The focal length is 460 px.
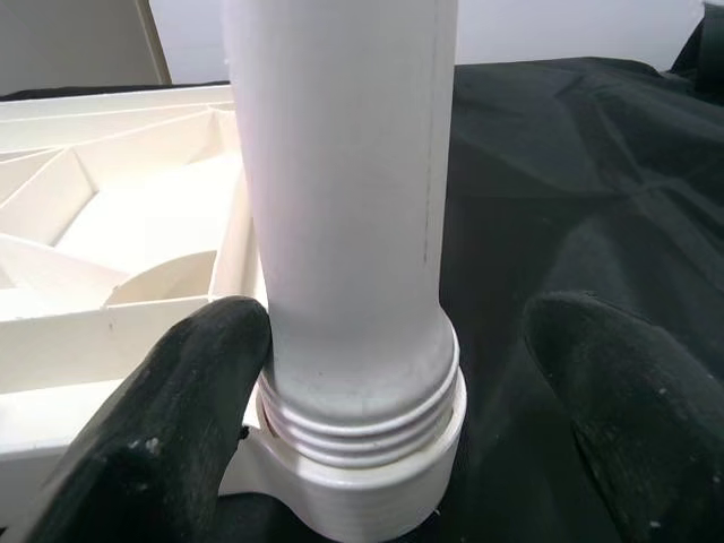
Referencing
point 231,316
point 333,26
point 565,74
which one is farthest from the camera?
point 565,74

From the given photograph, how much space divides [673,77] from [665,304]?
0.342 meters

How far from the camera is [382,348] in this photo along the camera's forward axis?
0.087 metres

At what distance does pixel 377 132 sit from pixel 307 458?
0.066 meters

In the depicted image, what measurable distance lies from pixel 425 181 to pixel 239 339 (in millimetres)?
44

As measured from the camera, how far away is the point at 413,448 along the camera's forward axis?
0.094 m

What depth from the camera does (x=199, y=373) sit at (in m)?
0.067

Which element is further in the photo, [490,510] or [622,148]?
[622,148]

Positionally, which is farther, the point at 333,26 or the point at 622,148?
the point at 622,148

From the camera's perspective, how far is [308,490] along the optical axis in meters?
0.095

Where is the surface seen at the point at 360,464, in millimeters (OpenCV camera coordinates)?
(0, 40, 91)

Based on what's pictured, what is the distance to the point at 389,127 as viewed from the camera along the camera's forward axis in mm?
69

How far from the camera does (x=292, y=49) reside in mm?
64

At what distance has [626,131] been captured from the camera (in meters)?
0.347

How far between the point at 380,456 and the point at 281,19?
0.079m

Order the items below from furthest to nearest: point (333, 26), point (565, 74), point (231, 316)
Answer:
1. point (565, 74)
2. point (231, 316)
3. point (333, 26)

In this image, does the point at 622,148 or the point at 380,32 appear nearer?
the point at 380,32

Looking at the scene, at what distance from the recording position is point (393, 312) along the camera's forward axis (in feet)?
0.278

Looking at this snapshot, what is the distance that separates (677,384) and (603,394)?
12mm

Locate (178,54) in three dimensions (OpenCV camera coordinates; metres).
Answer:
(-0.219, -0.251, 0.541)

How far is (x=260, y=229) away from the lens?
3.34 inches

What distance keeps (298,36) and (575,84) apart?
45.4 centimetres

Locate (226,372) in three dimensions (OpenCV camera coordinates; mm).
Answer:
(-22, 18, 75)
